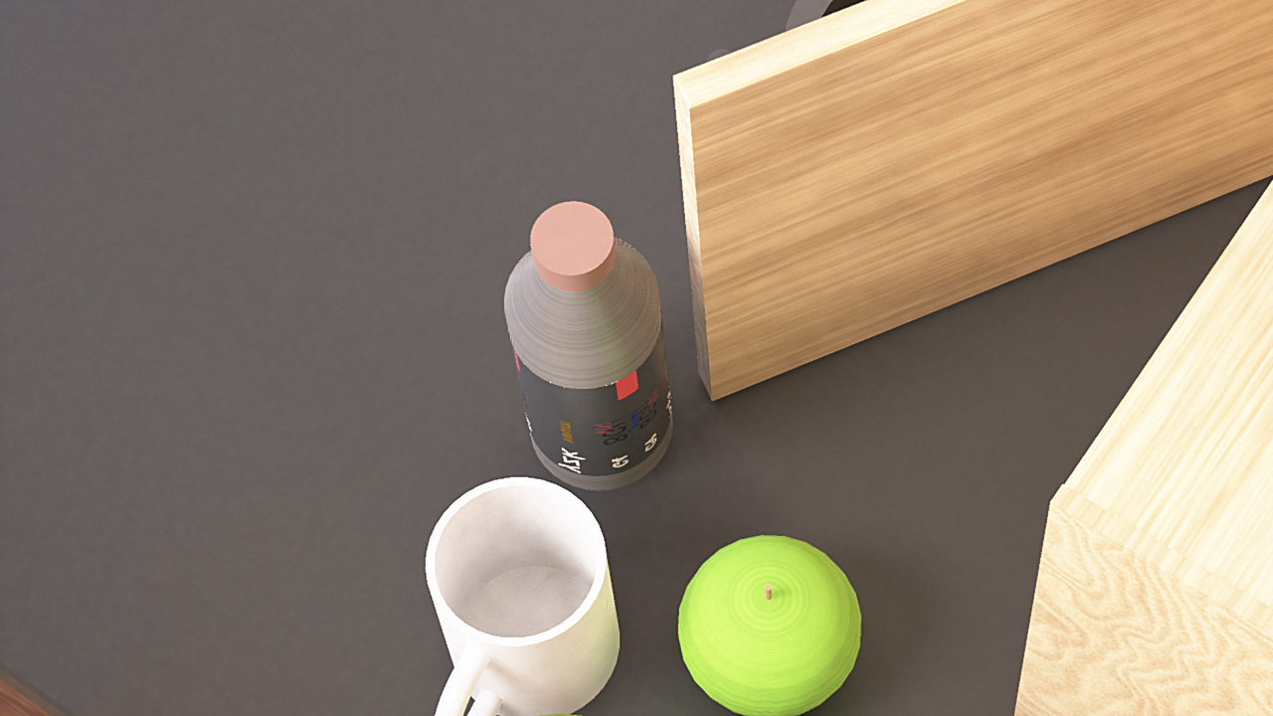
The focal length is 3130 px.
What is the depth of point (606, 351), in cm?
115.6
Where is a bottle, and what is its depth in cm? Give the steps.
Pixel: (589, 350)
Endpoints: (514, 360), (662, 331)
Span in the image = √((662 − 514)² + (360 − 331)²) = 151 px
Real span ≈ 5.7 cm
Distance from the camera = focal length × real span ÷ span in the image = 3130 × 5.7 ÷ 151 = 118.2 cm
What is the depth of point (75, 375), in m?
1.298
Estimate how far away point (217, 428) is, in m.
1.285
